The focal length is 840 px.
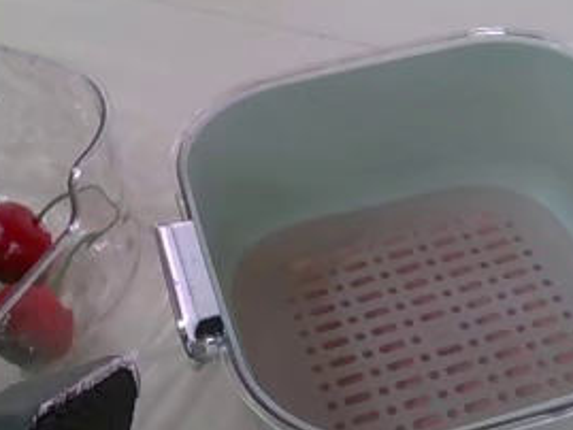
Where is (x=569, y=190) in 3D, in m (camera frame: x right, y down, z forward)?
(0.104, -0.009, 0.305)

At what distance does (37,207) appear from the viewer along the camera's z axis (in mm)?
358

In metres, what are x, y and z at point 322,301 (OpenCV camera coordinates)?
(0.013, 0.032, 0.304)

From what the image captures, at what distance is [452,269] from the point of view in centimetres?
30.7

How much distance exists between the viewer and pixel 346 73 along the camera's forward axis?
0.288 m

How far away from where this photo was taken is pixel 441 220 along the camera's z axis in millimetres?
321

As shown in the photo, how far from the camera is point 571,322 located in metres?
0.284

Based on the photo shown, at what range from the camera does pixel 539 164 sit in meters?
0.309

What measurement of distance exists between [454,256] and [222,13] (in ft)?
0.713

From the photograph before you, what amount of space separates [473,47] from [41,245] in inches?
6.96

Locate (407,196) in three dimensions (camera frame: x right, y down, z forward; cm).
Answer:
(4.7, -0.6, 32.5)

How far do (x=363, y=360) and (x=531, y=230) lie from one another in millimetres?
84

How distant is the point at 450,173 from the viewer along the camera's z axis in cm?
32.1

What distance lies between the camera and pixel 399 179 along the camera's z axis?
32.1 centimetres

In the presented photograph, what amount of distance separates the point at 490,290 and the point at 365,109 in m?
0.079

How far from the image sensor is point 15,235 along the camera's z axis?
32.6cm

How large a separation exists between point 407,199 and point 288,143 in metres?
0.057
